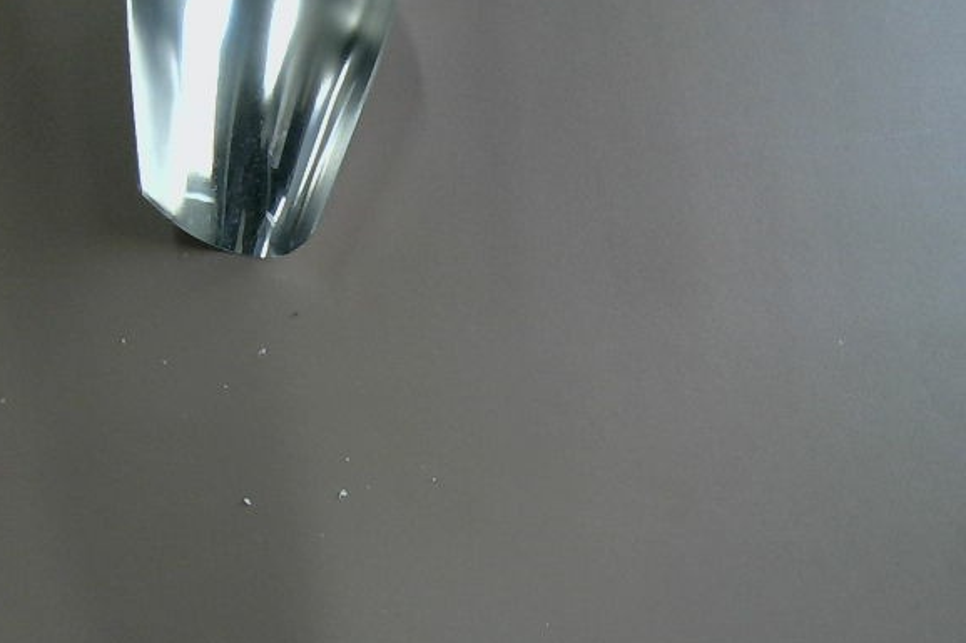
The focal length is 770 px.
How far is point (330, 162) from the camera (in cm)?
30.1
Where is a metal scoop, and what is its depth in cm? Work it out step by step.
Pixel: (253, 112)
Opposite edges: (134, 126), (356, 126)
Size in the image = 356 - 134 = 222 px
Physical size: about 8.2 cm
Distance = focal length * physical size / size in the image = 770 * 8.2 / 222 = 28.4 cm
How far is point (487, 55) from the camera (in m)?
0.322
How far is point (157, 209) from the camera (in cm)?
31.6
